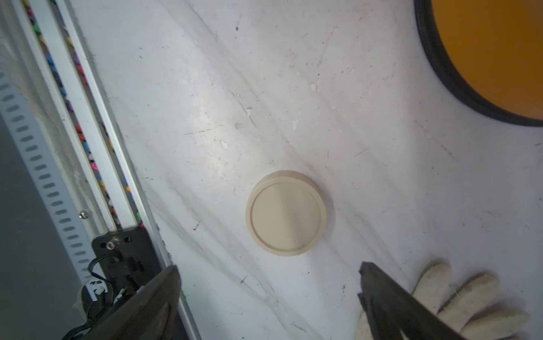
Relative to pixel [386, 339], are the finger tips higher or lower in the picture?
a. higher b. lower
a
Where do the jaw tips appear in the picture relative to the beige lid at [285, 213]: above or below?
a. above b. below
b
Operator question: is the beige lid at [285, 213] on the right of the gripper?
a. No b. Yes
b
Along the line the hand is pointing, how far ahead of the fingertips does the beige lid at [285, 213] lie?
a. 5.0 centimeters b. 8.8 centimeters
b
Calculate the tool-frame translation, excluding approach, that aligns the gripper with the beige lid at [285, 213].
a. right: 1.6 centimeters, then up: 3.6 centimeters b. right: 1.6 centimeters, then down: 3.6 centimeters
b
